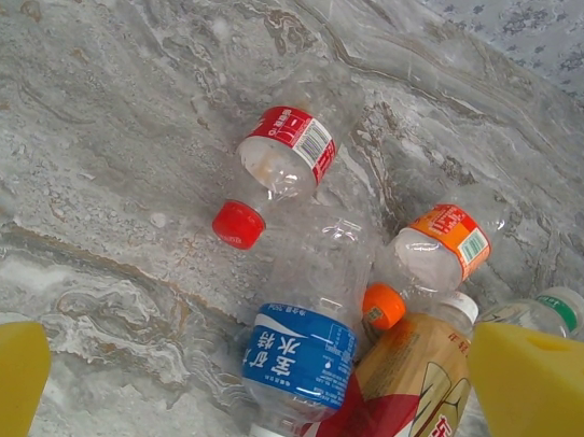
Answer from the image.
[request] Could you work out how far sideways the hand has to go to line up with the red cap @ (238, 224)? Answer in centimeters.
[reply] 1.1 cm to the left.
[request] Estimate the left/right move needed to align the gripper with the blue label. Answer in centimeters.
[reply] 2.5 cm to the right.
[request] wrist camera: gripper needs up or down to point at the blue label?
[reply] Down.
